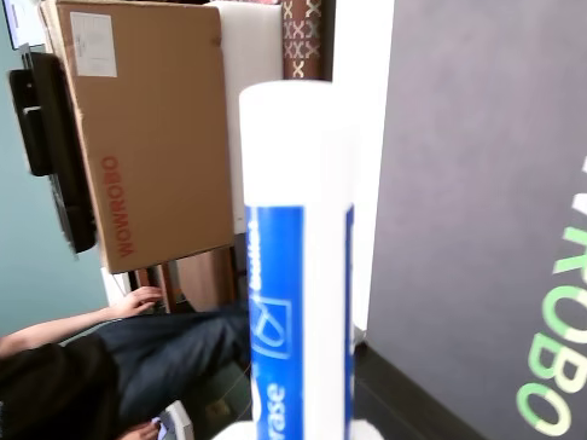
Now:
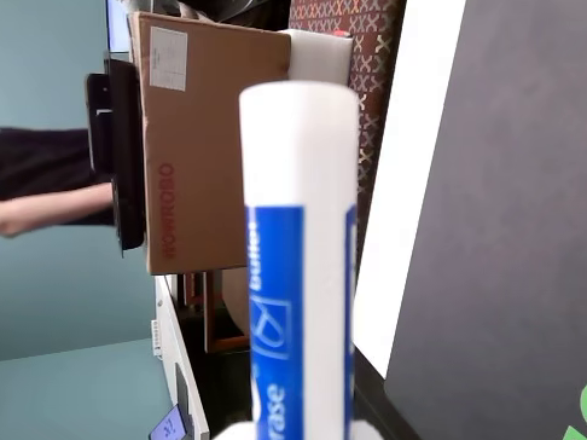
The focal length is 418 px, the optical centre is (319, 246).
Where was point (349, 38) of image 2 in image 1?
[277, 4]
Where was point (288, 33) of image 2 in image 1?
[214, 5]
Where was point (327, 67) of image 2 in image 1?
[260, 36]
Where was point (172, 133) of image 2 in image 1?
[109, 123]
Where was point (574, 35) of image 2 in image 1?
out of view
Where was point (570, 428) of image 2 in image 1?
[537, 335]
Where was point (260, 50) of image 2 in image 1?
[189, 25]
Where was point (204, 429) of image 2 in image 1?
[186, 422]
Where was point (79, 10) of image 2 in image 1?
out of view
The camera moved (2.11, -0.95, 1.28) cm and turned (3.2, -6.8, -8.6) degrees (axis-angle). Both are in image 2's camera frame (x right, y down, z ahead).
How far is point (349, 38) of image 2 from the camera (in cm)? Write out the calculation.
Same point in image 1: (277, 4)
Lens distortion: small
Without the rotation = (277, 4) rotated by (-3.2, 6.8, 8.6) degrees = (361, 34)
Parallax in x = 361 − 349 = 12 px
Pixels from centre = 361 − 319 = 42 px
Depth = (focal length × move right − pixels from centre × move ahead) / parallax = (418 × 2.11 − 42 × 1.28) / 12 = (881.98 − 53.76) / 12 = 828.22 / 12 = 69.0 cm
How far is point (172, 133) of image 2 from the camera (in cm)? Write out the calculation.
Same point in image 1: (109, 123)
Lens distortion: small
Without the rotation = (109, 123) rotated by (-3.2, 6.8, 8.6) degrees = (188, 129)
Parallax in x = 188 − 172 = 16 px
Pixels from centre = 188 − 319 = -131 px
Depth = (focal length × move right − pixels from centre × move ahead) / parallax = (418 × 2.11 − (-131) × 1.28) / 16 = (881.98 − (-167.68)) / 16 = 1049.66 / 16 = 65.6 cm
